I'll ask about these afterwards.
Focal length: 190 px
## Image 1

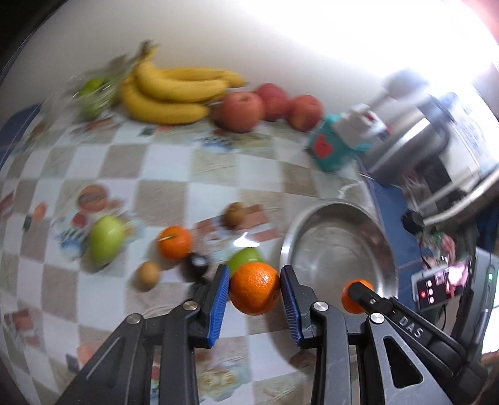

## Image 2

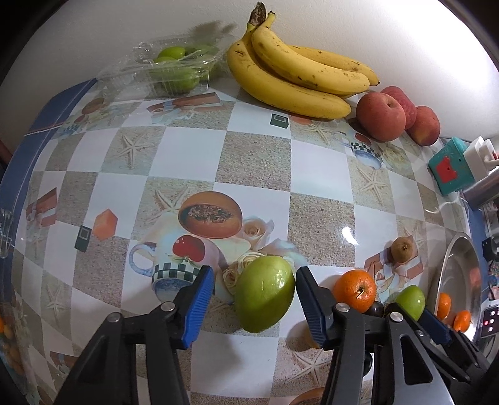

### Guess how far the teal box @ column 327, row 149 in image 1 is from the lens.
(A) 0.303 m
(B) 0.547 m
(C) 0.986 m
A

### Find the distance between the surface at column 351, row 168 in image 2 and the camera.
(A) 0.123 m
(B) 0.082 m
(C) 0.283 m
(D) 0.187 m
D

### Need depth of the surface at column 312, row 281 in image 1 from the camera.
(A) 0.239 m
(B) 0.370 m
A

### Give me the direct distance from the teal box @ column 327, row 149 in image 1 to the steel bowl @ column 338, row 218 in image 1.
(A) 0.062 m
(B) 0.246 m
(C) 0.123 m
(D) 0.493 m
C

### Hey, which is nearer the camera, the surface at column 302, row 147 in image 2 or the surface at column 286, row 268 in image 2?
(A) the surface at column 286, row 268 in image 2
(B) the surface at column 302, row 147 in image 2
A

